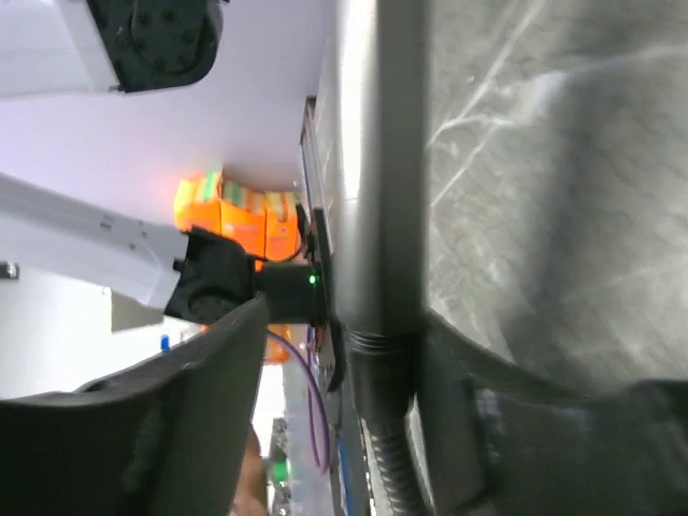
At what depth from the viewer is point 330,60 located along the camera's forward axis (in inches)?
18.17

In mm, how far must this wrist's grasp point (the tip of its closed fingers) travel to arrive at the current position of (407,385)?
38

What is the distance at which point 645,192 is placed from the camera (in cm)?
9.6

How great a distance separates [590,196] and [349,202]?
64mm

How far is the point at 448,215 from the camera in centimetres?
18.9

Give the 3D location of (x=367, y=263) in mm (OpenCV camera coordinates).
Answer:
(4, 2, 115)

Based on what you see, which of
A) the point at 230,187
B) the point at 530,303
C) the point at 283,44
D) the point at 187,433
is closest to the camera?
the point at 187,433

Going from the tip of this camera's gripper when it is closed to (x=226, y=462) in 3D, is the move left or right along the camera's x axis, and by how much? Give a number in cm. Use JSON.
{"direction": "left", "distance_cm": 2.6}

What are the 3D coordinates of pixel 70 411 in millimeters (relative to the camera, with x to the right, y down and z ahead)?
(-32, 18, 48)

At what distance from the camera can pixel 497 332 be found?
15.2 centimetres

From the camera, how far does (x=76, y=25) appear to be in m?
0.234

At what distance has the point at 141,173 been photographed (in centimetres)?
64.4

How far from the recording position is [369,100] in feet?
0.347

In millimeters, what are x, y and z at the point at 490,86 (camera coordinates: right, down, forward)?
(52, -63, 157)

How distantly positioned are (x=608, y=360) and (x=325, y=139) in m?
0.420

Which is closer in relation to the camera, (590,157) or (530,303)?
(590,157)

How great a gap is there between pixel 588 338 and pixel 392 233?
5.9 cm

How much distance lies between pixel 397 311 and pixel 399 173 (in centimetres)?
3.7

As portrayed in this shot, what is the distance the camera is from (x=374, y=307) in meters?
0.117

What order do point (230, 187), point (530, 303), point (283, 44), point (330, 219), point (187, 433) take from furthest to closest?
point (230, 187), point (283, 44), point (330, 219), point (530, 303), point (187, 433)

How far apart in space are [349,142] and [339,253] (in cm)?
3.2

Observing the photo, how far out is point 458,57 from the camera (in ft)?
0.595

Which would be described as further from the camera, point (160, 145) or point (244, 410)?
point (160, 145)

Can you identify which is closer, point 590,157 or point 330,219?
point 590,157

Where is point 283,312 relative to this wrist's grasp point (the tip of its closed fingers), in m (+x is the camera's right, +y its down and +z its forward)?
(-0.061, 0.036, 0.257)

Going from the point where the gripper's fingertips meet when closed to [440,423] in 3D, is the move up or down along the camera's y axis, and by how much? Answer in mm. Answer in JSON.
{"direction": "down", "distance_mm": 20}

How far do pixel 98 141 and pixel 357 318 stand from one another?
615mm
